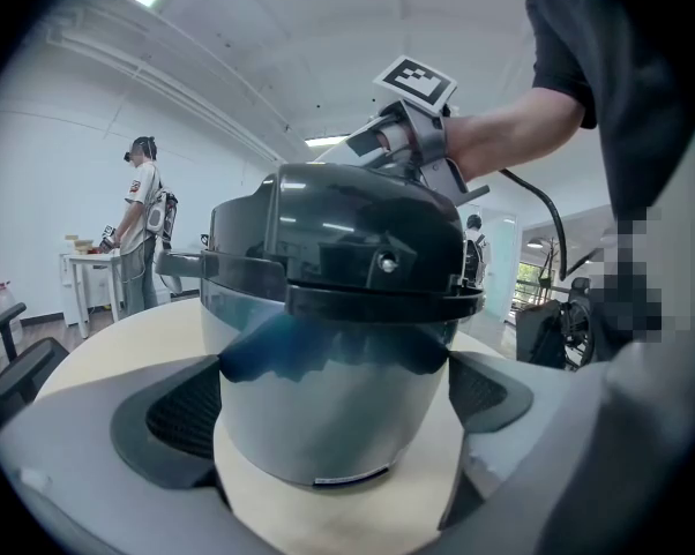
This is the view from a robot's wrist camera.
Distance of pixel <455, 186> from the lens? From where the picture was taken, pixel <455, 186> is about 13.9cm away.
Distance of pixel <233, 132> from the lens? From where the picture was taken, pixel <233, 132> is about 198.0cm away.
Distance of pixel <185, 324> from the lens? From where the picture was taken, pixel <185, 324> is about 33.5cm away.
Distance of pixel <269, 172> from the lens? From where the picture was taken, pixel <269, 172> is about 351.1cm away.
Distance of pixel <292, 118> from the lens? From where the picture was taken, pixel <292, 118> is about 278.3cm away.
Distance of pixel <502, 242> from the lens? From where the picture was taken, pixel <502, 242> is about 312.8cm away.
